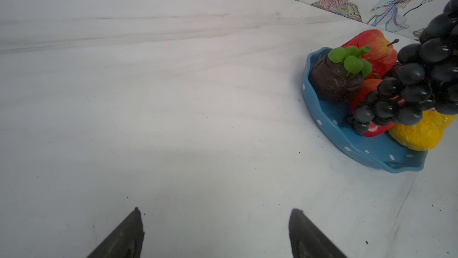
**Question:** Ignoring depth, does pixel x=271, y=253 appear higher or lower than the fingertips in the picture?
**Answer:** lower

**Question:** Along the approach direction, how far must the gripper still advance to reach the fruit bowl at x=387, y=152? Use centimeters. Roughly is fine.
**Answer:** about 13 cm

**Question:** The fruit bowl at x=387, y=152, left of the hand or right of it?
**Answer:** right

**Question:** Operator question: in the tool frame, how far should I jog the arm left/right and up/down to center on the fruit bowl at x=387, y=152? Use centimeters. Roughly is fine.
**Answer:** 23 cm right, then 6 cm down

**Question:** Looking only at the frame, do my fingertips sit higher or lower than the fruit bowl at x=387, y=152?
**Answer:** lower

